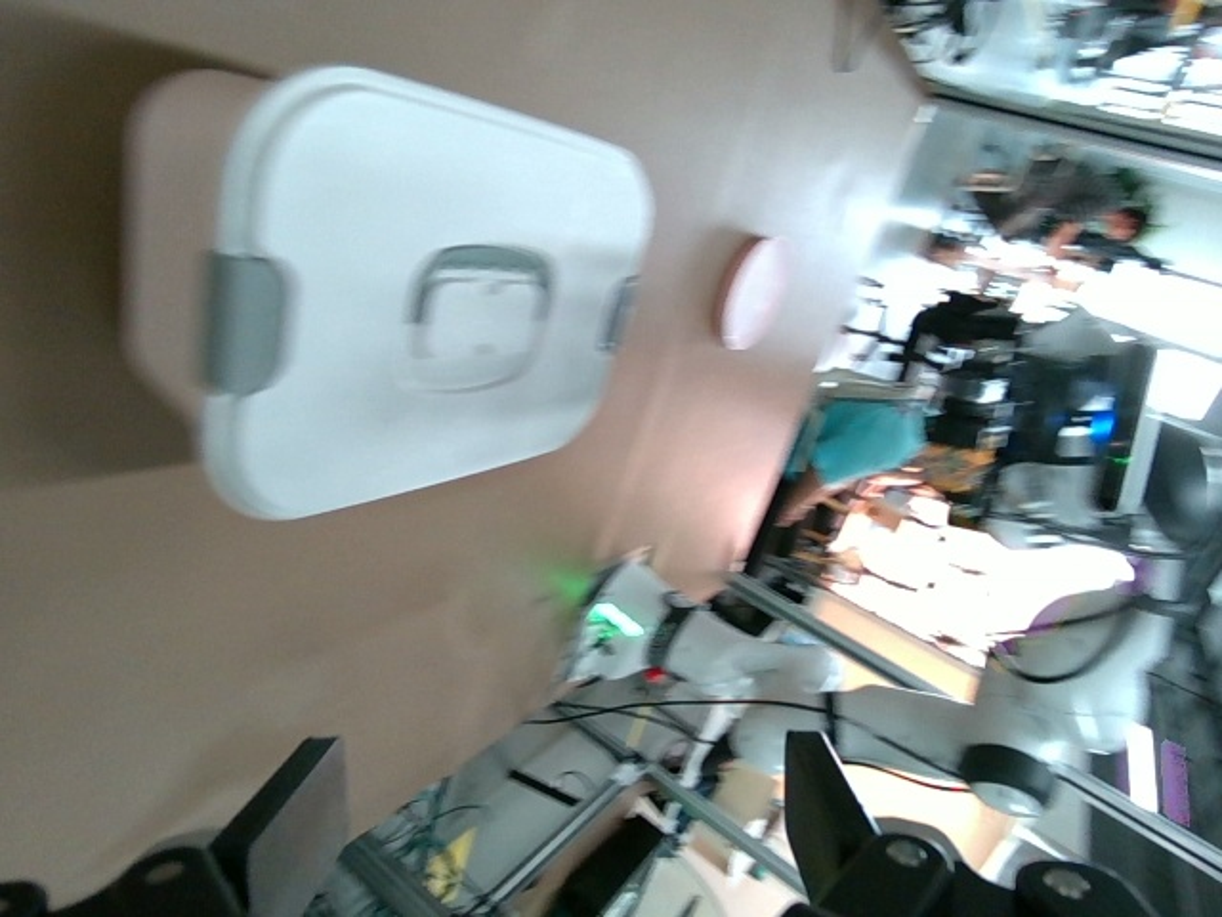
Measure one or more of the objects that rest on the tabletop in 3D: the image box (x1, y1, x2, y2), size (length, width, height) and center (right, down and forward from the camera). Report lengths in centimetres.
white plastic storage box: [124, 67, 651, 520], [32.7, 22.8, 15.6], [-14.3, -12.1, 48.7] cm

